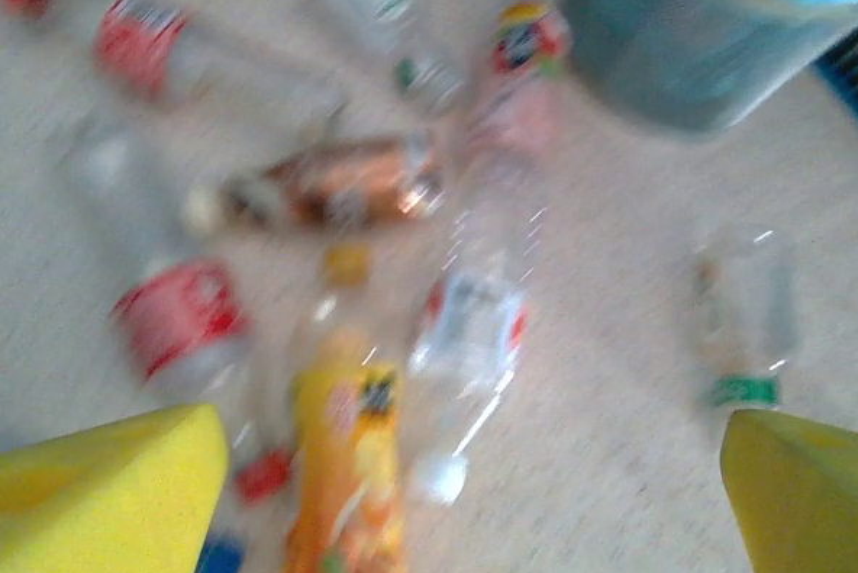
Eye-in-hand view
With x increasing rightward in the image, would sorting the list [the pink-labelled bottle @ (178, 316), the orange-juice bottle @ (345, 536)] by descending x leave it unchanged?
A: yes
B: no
B

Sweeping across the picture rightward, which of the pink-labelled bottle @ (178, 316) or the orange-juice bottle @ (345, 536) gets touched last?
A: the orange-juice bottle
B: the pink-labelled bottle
A

